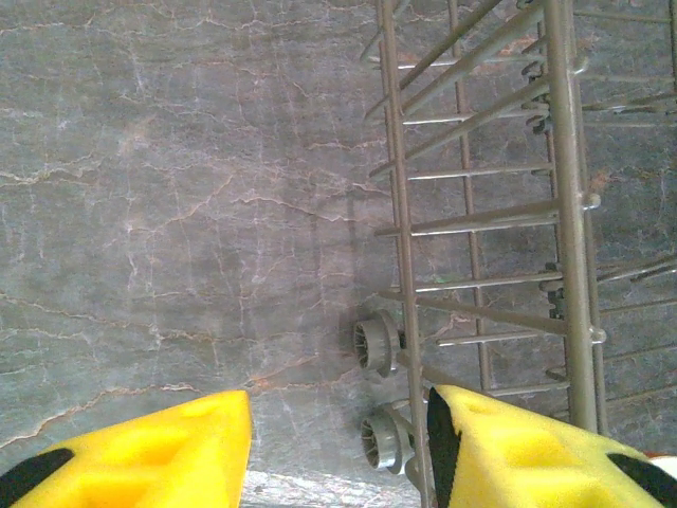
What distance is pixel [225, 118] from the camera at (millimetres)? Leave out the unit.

226

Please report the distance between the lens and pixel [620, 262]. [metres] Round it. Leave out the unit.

0.30

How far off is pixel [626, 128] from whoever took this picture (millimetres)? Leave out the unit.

305

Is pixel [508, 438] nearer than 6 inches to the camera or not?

yes

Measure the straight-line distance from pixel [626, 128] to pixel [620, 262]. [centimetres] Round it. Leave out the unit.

10

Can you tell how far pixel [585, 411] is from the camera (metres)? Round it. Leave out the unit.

0.09

